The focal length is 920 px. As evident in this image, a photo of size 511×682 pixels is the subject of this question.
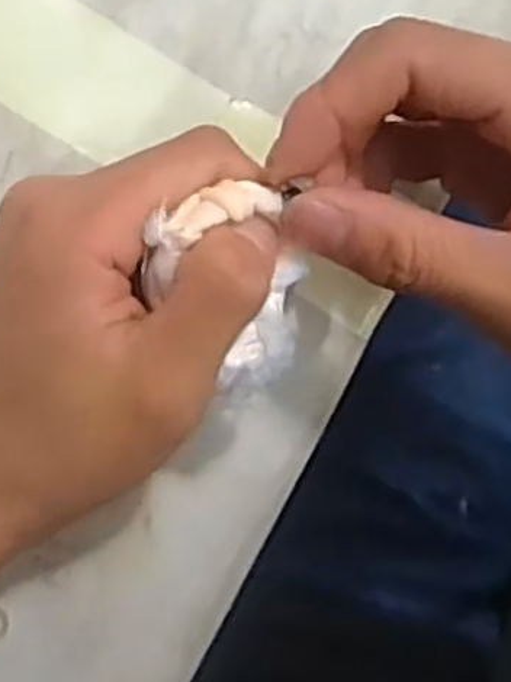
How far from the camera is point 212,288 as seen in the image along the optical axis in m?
0.222

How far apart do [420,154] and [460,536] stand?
0.198 m

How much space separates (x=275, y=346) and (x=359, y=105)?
0.218ft

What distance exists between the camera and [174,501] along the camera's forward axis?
1.014 feet

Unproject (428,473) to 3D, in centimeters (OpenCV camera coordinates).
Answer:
(6.8, 5.0, 41.0)

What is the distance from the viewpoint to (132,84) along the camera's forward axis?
298mm

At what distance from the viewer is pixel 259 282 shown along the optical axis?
0.227m

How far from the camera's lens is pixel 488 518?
16.48 inches

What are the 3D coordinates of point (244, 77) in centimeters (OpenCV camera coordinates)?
(-0.3, -8.9, 30.5)

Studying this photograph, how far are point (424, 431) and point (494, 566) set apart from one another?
0.062 metres

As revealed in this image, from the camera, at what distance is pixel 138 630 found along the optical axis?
31.1 centimetres

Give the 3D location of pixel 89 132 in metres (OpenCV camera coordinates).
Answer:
(-0.055, -0.069, 0.297)

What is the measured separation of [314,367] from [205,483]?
5.1cm

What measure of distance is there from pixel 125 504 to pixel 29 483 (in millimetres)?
75

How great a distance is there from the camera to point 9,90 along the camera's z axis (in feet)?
0.955

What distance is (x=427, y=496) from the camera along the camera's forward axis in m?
0.411

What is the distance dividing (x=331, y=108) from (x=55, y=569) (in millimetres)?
177

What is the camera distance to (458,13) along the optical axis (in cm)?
30.6
